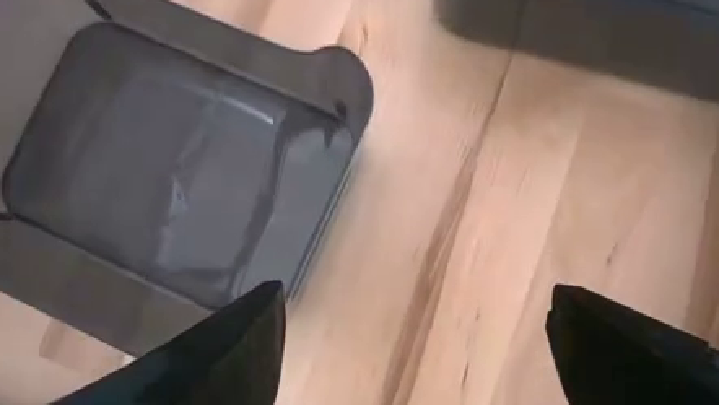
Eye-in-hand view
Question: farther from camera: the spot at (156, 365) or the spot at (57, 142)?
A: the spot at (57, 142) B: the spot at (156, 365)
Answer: A: the spot at (57, 142)

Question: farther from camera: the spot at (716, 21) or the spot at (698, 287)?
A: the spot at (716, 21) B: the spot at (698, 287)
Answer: B: the spot at (698, 287)

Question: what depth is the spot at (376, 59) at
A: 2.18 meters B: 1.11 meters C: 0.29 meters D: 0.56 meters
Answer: C: 0.29 meters

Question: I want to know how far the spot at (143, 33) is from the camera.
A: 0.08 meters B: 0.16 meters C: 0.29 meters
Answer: C: 0.29 meters

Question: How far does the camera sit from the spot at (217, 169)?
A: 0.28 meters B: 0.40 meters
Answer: A: 0.28 meters

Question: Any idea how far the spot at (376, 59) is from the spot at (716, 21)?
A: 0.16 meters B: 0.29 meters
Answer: A: 0.16 meters

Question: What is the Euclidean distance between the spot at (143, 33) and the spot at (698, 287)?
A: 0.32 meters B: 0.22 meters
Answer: A: 0.32 meters

